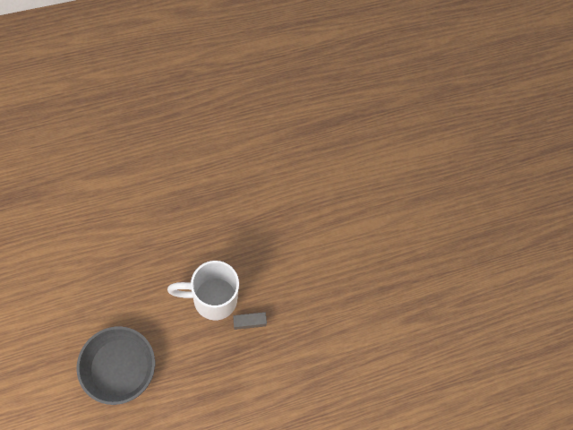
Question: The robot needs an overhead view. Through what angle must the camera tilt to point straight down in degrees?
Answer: Approx. 20°.

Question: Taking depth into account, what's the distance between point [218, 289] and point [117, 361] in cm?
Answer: Approx. 18.6 centimeters.

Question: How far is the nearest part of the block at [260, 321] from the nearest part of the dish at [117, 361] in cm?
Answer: Approx. 12.6 centimeters.

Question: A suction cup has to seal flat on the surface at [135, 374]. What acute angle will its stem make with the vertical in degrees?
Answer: Approx. 0°.

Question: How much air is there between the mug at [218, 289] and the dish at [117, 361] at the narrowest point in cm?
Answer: Approx. 7.2 centimeters.

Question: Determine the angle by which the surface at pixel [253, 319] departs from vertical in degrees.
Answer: Approx. 90°.

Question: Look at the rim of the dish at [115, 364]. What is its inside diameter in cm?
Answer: Approx. 10.4 centimeters.

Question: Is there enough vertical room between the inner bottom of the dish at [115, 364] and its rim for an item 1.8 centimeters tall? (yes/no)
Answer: Yes.

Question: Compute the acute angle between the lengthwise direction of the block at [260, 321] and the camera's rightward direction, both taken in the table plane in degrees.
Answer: Approx. 7°.

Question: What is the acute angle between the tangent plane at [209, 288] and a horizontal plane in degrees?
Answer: Approx. 0°.

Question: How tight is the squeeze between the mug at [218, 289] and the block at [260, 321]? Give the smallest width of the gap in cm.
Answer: Approx. 0.7 centimeters.

